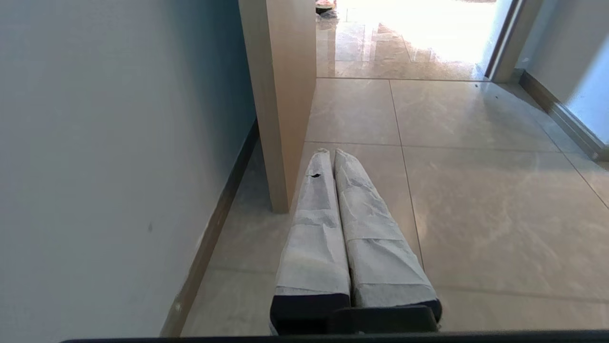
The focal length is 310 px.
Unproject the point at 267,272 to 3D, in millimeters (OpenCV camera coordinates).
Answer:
(-103, 264, 848)

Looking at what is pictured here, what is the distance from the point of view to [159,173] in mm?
638

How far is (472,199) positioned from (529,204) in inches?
6.95

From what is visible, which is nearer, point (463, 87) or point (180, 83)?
point (180, 83)

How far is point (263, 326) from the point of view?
28.93 inches

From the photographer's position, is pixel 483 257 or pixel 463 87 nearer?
pixel 483 257

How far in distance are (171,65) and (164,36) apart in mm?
58

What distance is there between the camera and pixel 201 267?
0.835 m

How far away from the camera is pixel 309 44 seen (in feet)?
4.415

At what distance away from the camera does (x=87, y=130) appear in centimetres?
44.4

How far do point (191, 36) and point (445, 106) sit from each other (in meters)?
1.189

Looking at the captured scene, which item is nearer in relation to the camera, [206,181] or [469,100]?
[206,181]

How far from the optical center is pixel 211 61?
2.819 feet

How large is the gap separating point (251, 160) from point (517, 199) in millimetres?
939

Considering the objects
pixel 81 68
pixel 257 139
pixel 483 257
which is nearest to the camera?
pixel 81 68

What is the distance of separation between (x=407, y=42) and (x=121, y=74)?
6.728 feet

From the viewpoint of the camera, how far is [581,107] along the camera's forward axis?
1.223 metres

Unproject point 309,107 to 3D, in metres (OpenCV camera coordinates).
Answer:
(0.019, -0.304, 1.387)

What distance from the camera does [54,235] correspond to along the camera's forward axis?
1.319 ft

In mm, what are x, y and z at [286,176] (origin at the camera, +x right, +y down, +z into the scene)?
(-53, 1, 910)

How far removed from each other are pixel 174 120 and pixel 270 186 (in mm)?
338

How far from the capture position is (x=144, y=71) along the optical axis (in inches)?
22.22

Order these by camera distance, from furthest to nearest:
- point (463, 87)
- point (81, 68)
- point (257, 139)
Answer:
1. point (463, 87)
2. point (257, 139)
3. point (81, 68)
